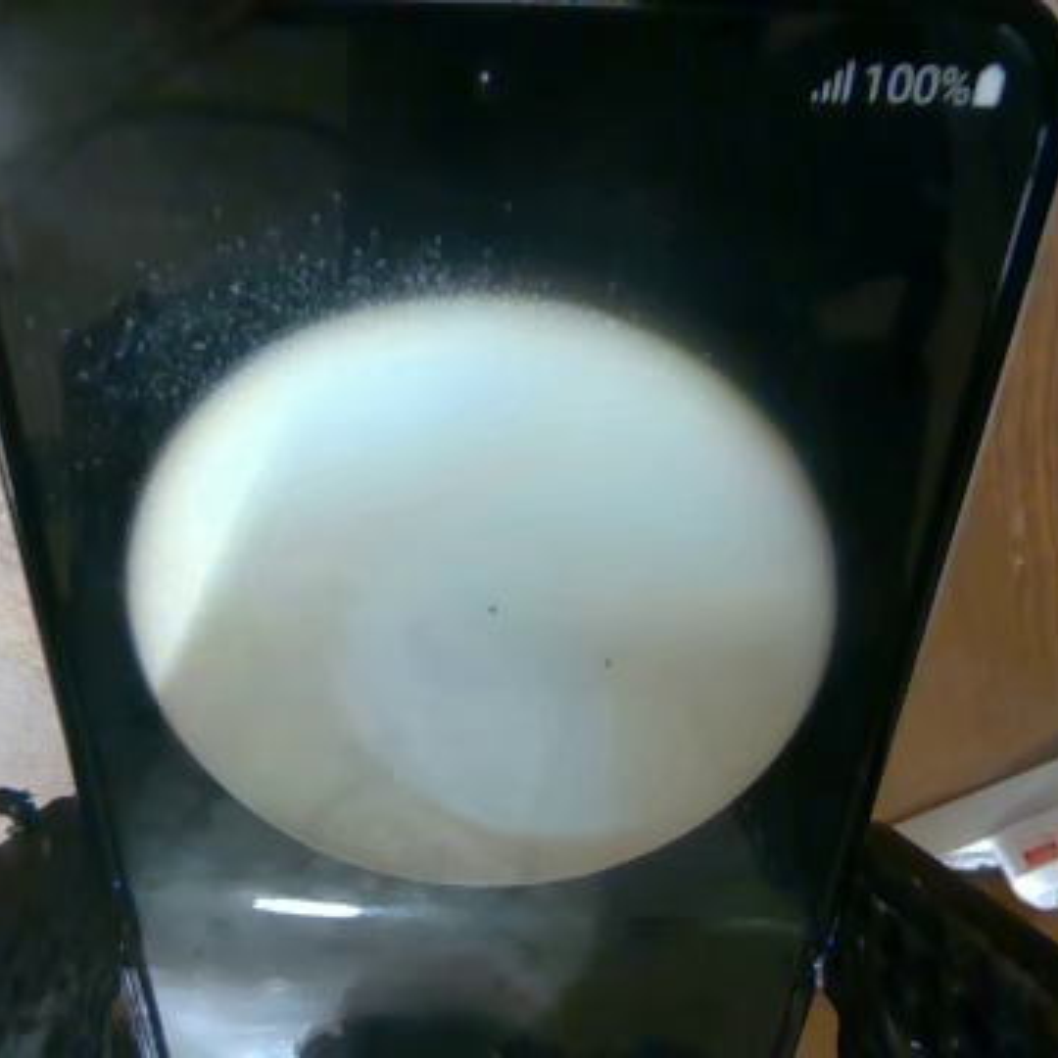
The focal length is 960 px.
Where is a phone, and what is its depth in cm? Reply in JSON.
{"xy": [248, 177], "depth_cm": 5.9}
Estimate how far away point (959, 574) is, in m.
0.329
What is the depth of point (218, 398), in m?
0.065
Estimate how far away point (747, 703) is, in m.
0.078
